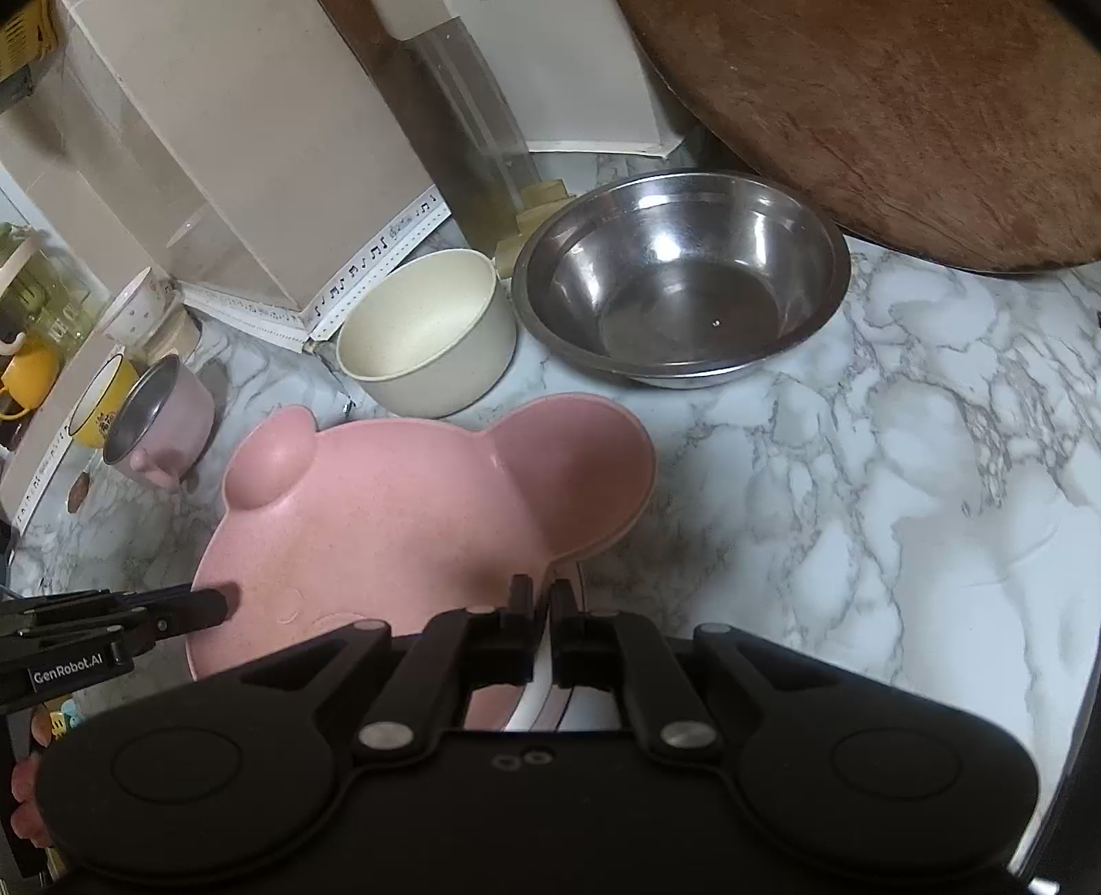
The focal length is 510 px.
What distance separates the steel bowl at (682,276) from the camera? Roughly is fine. Answer in a sentence.

The range from the camera to the steel bowl at (682,276) is 309 millimetres.

Say how far the pink steel-lined mug at (162,420) is from the steel bowl at (682,276). Roughly is fine. Answer in a sentence.

The pink steel-lined mug at (162,420) and the steel bowl at (682,276) sit about 418 millimetres from each other.

What's nearer the camera in this picture, the pink steel-lined mug at (162,420) or the pink bear-shaped plate at (386,524)? Answer in a sentence.

Depth-wise, of the pink steel-lined mug at (162,420) and the pink bear-shaped plate at (386,524), the nearer is the pink bear-shaped plate.

Hey, which is nearer the camera, the round wooden board at (881,118) or the cream bowl at (431,334)? Answer in a sentence.

Of the round wooden board at (881,118) and the cream bowl at (431,334), nearest the camera position is the round wooden board.

